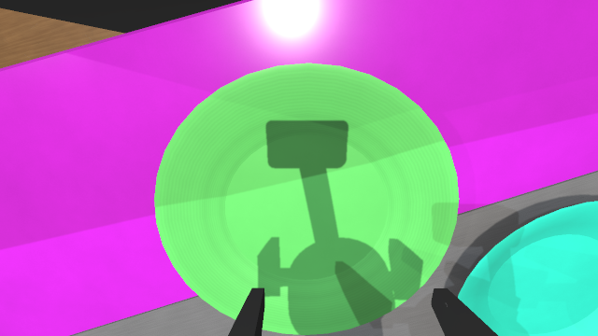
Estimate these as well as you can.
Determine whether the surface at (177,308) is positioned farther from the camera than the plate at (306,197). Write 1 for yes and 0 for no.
1
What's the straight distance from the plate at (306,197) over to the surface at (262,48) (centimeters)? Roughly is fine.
About 10 centimeters
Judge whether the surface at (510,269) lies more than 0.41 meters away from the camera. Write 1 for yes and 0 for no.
0
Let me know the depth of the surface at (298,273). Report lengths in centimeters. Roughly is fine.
About 23 centimeters
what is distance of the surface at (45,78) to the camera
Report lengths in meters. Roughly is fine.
About 0.18 meters
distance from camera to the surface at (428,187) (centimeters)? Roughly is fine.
About 19 centimeters
